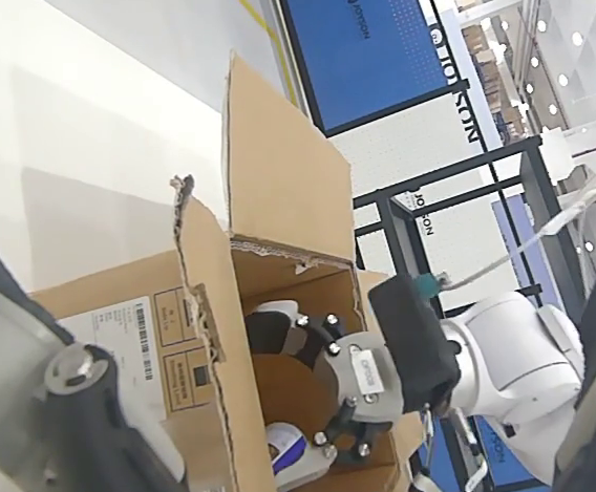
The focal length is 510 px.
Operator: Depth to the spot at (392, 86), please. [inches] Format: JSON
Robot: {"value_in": 130.7}
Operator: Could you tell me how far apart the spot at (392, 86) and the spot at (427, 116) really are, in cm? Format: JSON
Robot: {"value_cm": 32.5}
